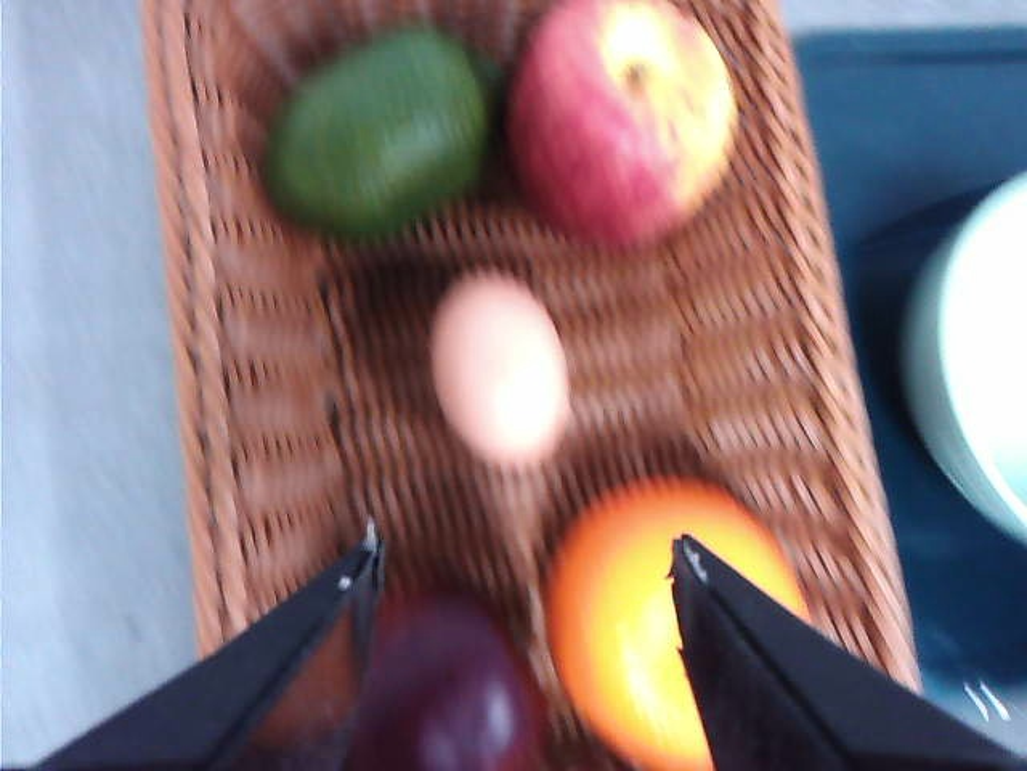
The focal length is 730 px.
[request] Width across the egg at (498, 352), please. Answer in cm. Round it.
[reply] Somewhere near 4 cm.
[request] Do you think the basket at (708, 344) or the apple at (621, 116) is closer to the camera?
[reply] The apple is closer to the camera.
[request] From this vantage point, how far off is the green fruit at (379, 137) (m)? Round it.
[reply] Roughly 0.22 m from the viewpoint.
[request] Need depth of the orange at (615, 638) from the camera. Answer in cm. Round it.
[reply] I'd estimate 20 cm.
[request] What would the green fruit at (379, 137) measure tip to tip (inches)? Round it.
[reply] Roughly 3 in at its longest.
